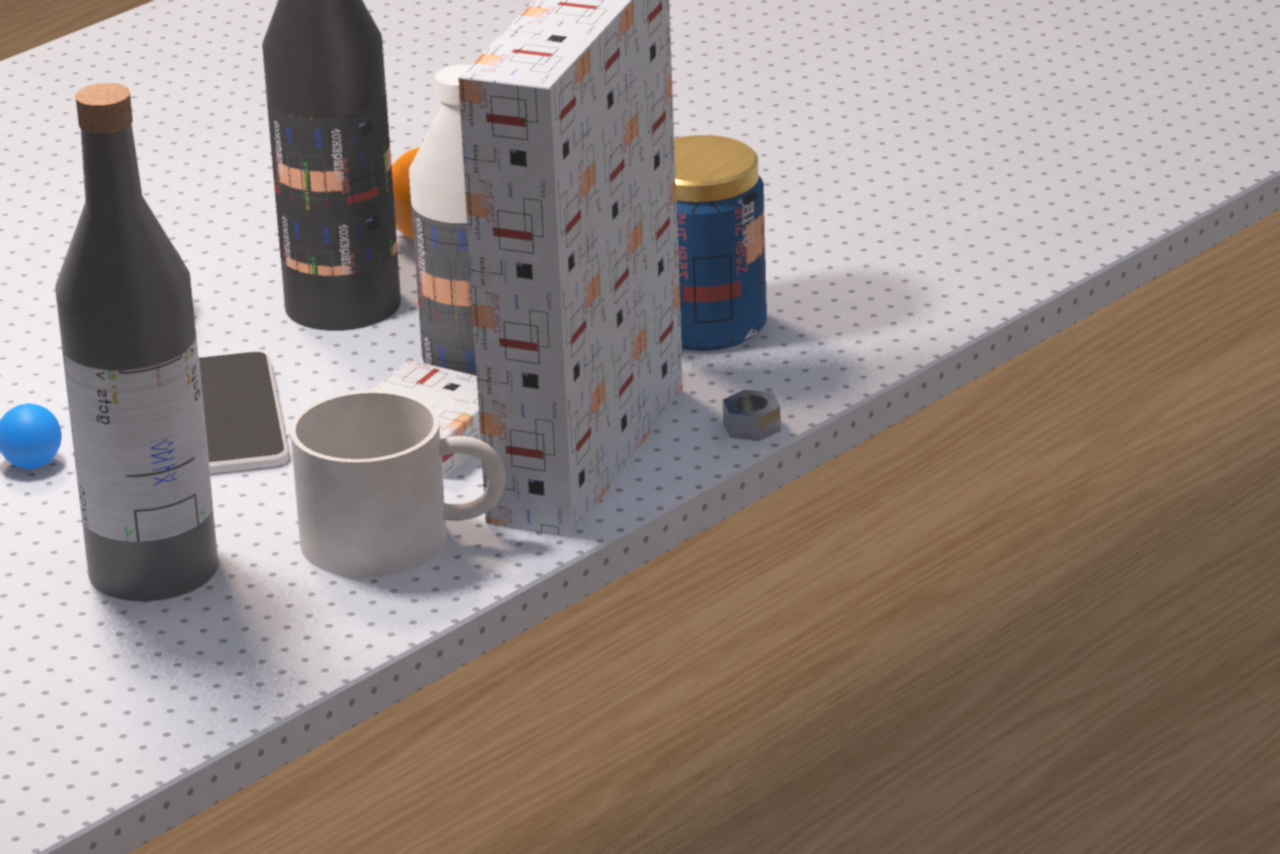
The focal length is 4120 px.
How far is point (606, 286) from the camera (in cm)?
240.1
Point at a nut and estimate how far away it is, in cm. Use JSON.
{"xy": [751, 415], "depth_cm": 249.4}
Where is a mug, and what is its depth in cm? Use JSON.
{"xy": [378, 482], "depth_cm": 234.6}
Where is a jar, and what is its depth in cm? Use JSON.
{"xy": [719, 242], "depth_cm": 256.4}
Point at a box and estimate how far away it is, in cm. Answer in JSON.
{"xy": [571, 249], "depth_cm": 233.6}
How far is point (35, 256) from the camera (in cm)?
276.0
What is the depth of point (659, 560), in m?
3.957
